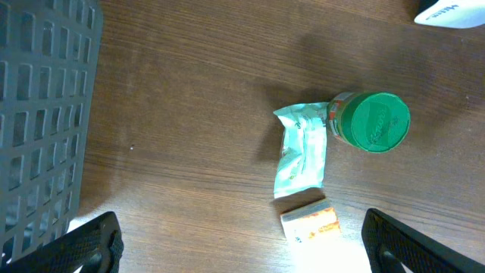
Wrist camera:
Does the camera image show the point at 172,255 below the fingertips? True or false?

True

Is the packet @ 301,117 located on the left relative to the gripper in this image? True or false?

False

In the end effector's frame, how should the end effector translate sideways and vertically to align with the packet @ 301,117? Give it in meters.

0.07 meters to the right and 0.04 meters down

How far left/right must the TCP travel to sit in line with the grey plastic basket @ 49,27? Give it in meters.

0.17 meters to the left

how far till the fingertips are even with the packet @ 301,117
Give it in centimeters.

21 centimeters

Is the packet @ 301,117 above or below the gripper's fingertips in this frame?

Above

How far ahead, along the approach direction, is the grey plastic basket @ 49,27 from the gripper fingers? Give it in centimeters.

16 centimeters

